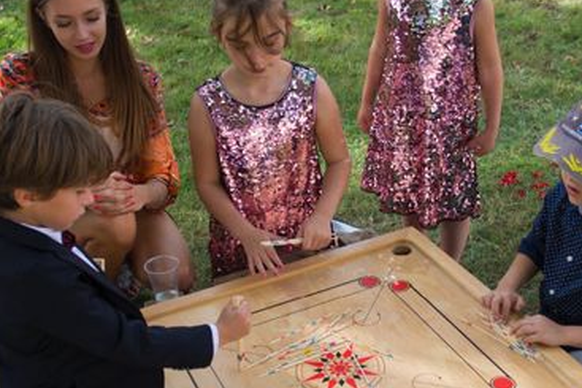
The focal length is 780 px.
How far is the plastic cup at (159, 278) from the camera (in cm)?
268.9
